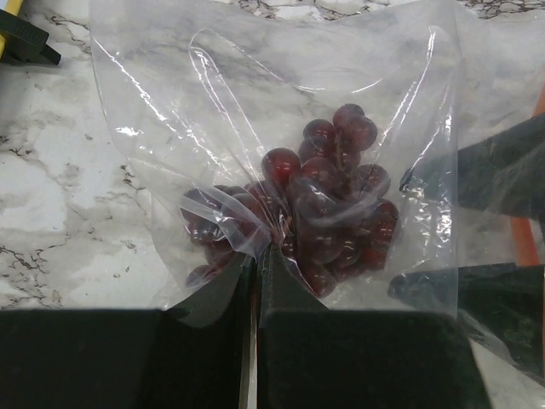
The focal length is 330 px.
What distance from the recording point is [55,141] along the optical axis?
8.79 inches

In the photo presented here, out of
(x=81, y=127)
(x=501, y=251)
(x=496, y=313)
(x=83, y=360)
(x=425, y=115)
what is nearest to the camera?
(x=83, y=360)

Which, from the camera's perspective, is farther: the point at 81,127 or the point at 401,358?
the point at 81,127

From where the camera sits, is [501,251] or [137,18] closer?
[501,251]

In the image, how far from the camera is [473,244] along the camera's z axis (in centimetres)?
20.8

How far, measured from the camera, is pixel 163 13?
0.242 meters

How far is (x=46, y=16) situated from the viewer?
0.240m

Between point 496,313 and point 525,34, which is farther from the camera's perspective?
point 525,34

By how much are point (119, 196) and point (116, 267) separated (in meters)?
0.046

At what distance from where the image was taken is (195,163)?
0.228 metres

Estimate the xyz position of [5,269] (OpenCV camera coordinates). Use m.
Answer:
(-0.170, 0.038, 0.208)

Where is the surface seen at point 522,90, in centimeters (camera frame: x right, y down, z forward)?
(17.7, -8.5, 23.7)

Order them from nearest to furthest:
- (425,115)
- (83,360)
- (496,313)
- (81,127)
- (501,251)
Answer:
1. (83,360)
2. (496,313)
3. (501,251)
4. (81,127)
5. (425,115)

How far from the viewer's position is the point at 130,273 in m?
0.209

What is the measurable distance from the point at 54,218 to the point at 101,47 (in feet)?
0.411

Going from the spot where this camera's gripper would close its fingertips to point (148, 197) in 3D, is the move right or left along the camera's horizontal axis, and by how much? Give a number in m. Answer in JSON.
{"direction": "left", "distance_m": 0.076}

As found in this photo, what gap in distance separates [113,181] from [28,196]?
56 mm

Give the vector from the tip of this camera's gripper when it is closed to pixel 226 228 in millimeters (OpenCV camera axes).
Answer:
(-17, -9, 14)

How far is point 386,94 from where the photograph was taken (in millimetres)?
239

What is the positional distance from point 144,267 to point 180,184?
58 millimetres

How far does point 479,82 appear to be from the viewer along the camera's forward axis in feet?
0.780

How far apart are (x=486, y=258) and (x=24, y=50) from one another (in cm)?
31.9

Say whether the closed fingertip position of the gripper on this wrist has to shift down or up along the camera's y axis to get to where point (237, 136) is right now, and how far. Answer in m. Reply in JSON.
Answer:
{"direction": "up", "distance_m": 0.068}

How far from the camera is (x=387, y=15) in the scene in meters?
0.246

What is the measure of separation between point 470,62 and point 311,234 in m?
0.189

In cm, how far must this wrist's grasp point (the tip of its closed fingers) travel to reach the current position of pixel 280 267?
4.0

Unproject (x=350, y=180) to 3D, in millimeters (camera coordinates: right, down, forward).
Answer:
(40, -16, 180)
